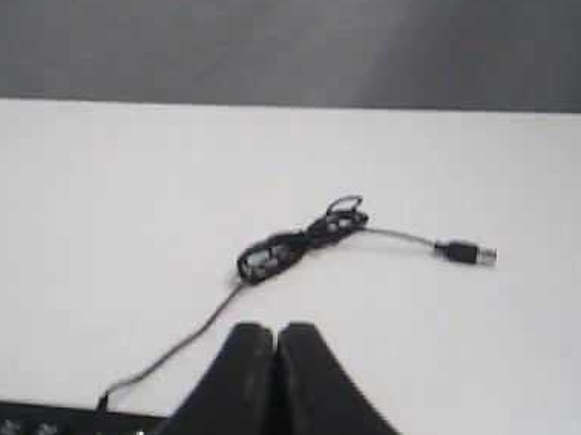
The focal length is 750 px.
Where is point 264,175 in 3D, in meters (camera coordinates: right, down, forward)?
(-0.021, -0.034, 0.605)

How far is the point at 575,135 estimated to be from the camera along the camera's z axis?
25.17 inches

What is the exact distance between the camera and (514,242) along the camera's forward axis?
0.520 meters

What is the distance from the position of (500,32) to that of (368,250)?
622 millimetres

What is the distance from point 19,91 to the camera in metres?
1.173

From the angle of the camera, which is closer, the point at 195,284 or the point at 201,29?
the point at 195,284

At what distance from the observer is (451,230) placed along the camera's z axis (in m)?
0.534

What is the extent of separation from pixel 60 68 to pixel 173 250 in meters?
0.719

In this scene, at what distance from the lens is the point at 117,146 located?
655 millimetres

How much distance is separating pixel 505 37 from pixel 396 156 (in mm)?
496

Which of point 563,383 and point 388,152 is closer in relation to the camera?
point 563,383

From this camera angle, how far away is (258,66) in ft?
3.615

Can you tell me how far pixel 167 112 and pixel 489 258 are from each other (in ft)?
1.128

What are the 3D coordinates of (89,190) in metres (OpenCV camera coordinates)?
(-0.159, -0.021, 0.594)

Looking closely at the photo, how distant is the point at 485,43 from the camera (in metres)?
1.040

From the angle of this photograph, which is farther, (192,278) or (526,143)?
(526,143)

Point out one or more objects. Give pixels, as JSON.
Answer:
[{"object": "cable", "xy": [296, 244]}]

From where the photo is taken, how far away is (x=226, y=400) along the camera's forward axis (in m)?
0.089
